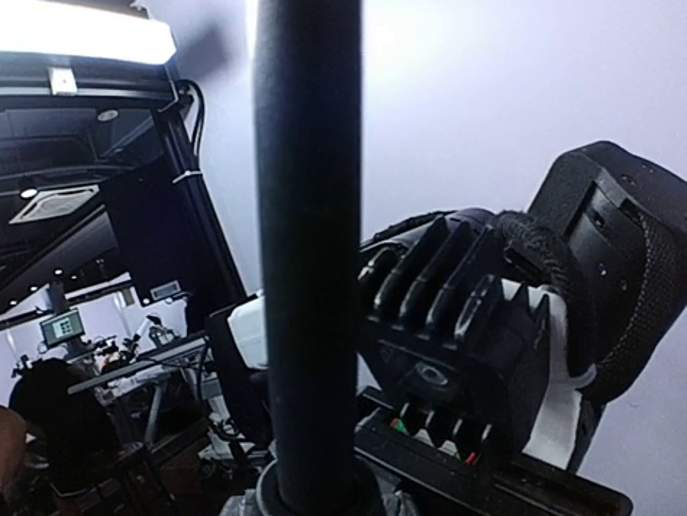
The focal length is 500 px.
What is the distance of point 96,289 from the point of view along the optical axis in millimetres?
4096

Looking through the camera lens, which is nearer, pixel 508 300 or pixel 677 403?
pixel 508 300

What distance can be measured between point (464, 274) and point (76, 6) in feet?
1.693

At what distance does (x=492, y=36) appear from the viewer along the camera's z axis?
1.555 ft

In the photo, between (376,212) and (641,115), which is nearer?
(641,115)

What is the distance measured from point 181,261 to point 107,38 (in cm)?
35.5

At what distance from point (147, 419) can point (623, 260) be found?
3.913 meters

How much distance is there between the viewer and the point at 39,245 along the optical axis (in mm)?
4348

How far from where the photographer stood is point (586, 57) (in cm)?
43.4

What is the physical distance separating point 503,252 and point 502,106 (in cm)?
45.1

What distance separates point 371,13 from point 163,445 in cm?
342.2

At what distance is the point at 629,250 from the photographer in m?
0.144

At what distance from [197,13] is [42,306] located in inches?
165.07

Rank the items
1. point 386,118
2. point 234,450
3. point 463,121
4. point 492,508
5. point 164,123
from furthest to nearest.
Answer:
point 234,450
point 164,123
point 386,118
point 463,121
point 492,508

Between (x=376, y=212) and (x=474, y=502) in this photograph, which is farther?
(x=376, y=212)

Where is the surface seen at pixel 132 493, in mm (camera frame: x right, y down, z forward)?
(-1324, 1497, 2711)

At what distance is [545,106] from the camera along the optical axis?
18.28 inches

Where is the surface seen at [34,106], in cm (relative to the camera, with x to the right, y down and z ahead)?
(-33.1, -16.6, 44.7)

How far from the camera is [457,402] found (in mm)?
95

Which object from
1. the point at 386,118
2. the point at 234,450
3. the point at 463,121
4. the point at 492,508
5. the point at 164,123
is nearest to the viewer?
the point at 492,508

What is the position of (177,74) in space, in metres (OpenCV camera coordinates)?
(-0.231, -0.260, 0.641)

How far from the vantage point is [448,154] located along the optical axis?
1.717 feet

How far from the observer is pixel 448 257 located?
84 mm
